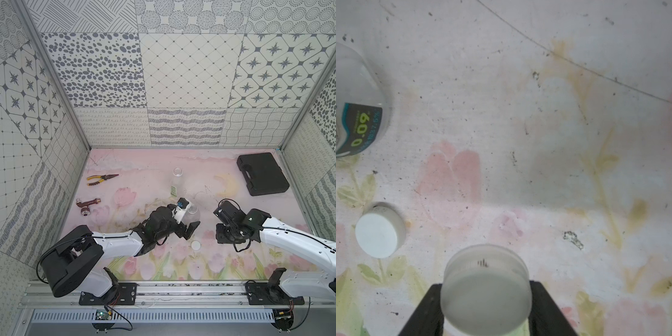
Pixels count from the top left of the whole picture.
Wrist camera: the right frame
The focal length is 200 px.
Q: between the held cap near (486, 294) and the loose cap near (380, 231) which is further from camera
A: The loose cap
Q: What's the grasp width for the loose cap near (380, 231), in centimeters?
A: 4.3 cm
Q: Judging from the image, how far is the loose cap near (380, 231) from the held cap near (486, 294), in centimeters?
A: 12.3 cm
